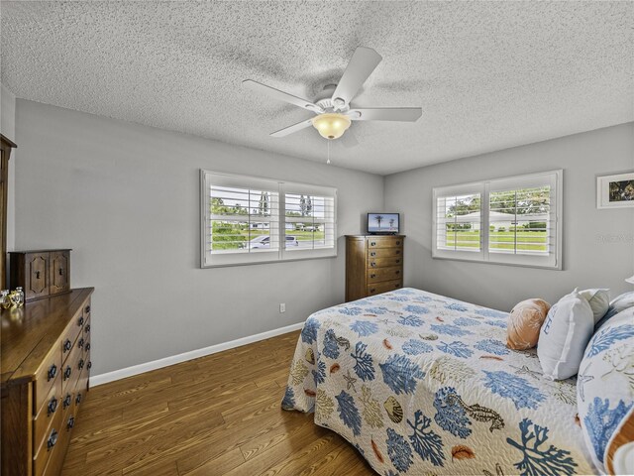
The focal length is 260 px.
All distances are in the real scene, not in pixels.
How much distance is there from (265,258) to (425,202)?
2.58 m

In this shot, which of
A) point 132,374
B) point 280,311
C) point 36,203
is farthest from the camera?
point 280,311

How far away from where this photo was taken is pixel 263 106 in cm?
214

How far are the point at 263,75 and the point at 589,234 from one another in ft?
11.2

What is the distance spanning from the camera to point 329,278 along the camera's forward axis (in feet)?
13.0

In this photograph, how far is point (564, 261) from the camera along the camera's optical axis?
2.82m

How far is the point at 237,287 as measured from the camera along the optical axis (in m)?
3.12

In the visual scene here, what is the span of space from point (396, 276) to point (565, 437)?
3.26 meters

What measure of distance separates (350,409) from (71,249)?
8.18ft

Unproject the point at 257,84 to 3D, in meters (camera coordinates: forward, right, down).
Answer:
(1.43, -0.33, -0.84)

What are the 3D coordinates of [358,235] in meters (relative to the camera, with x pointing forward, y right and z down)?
(4.12, 0.65, -0.04)

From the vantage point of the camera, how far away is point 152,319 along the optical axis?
8.50 ft

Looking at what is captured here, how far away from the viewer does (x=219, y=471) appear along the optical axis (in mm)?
1515

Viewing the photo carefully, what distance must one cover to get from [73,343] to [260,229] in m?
1.98

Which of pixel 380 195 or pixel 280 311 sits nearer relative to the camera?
pixel 280 311

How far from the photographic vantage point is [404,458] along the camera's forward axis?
134 cm

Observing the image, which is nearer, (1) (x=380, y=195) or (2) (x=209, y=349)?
(2) (x=209, y=349)

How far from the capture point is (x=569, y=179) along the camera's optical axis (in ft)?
9.09

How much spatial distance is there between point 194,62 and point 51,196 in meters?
1.68

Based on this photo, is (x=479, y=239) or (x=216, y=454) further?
(x=479, y=239)

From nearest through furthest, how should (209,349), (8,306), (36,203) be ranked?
(8,306) < (36,203) < (209,349)

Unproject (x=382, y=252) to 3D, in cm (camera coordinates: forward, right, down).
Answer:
(397, 100, 22)

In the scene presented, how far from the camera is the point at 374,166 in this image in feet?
13.3
